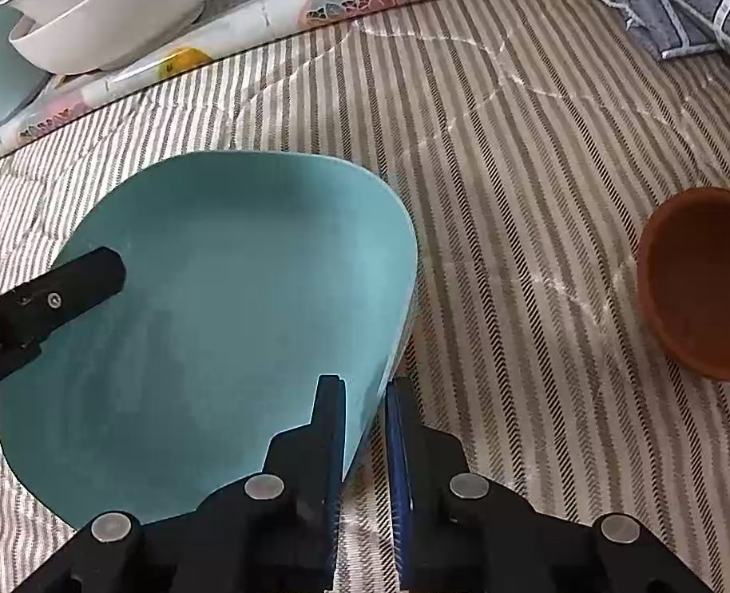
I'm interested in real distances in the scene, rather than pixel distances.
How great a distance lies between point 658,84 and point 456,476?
22.5 centimetres

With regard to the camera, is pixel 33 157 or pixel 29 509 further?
pixel 33 157

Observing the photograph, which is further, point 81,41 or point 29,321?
point 81,41

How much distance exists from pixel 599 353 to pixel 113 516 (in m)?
0.158

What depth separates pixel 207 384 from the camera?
0.175 m

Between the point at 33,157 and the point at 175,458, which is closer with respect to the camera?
the point at 175,458

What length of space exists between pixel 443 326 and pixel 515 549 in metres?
0.119

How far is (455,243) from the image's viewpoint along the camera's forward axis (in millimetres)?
194

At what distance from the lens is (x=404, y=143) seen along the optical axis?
0.725 feet

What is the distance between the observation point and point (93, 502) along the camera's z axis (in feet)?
0.482

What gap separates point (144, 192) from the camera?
19.1cm

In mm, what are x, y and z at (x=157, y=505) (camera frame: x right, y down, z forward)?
(-73, 75, 152)

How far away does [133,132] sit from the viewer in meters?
0.280

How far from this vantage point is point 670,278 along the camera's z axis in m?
0.148

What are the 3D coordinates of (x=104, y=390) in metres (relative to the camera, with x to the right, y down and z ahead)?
(-0.103, 0.039, 0.174)

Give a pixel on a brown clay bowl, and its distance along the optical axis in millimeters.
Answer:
(723,285), 147 millimeters

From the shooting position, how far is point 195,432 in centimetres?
16.8

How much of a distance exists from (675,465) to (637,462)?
0.015 meters
